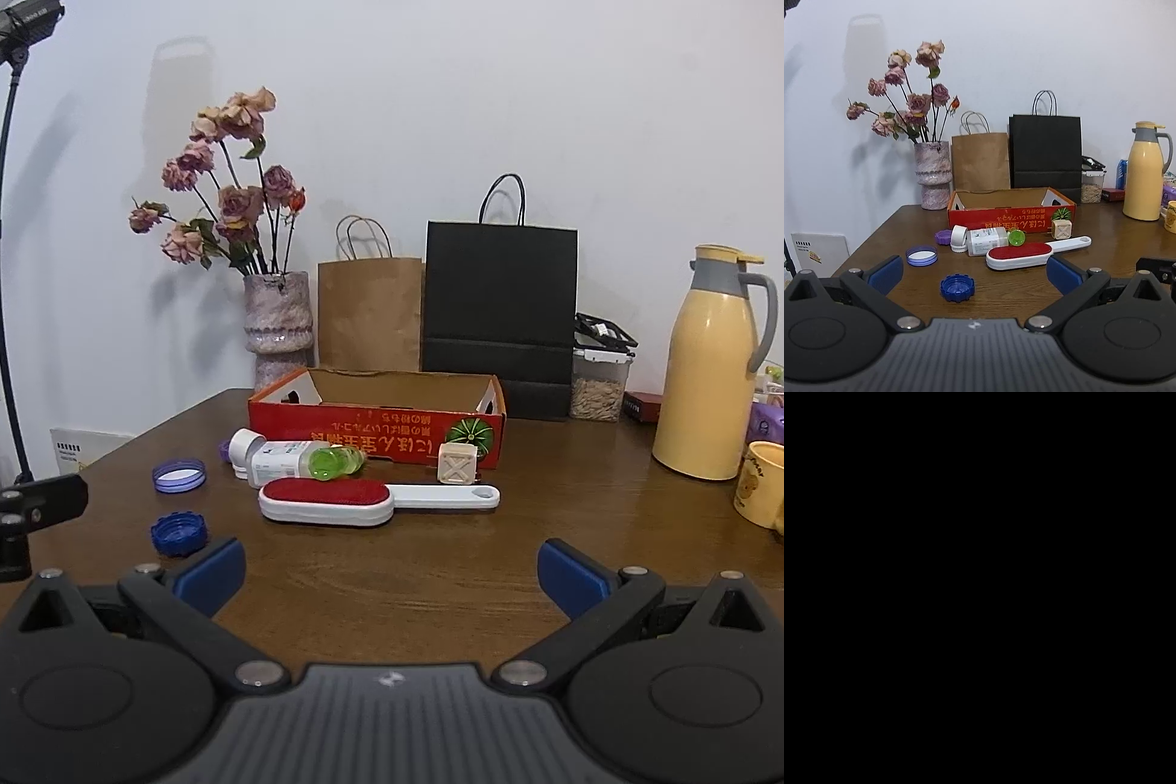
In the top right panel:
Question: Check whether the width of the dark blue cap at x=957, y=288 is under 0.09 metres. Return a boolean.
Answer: true

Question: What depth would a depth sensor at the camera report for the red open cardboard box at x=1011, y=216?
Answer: It's about 0.554 metres away.

